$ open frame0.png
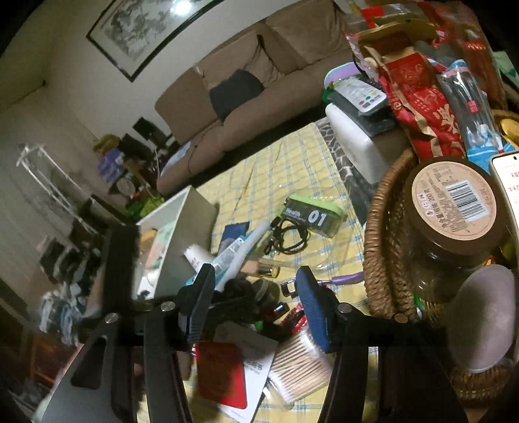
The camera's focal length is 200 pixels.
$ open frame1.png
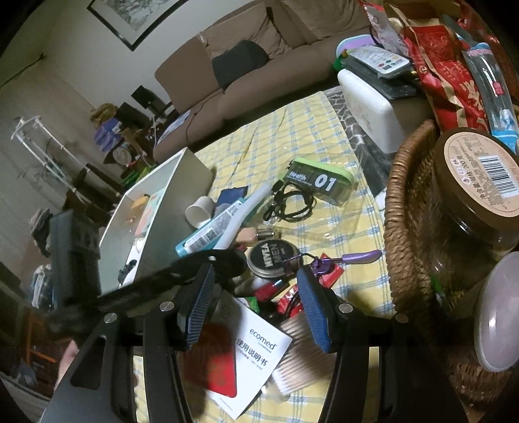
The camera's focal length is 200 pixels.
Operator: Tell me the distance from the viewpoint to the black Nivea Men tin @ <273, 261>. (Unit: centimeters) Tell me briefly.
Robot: That's 22.2 centimeters.
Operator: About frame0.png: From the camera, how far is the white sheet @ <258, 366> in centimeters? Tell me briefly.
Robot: I'd say 18.4 centimeters.
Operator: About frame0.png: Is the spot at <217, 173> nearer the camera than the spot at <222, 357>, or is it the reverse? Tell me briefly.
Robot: The spot at <222, 357> is nearer the lens.
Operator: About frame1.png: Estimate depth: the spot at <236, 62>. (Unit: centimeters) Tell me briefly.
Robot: 101.0 centimeters.
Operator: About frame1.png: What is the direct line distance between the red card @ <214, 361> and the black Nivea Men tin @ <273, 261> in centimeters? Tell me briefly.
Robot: Straight line: 14.1 centimeters.
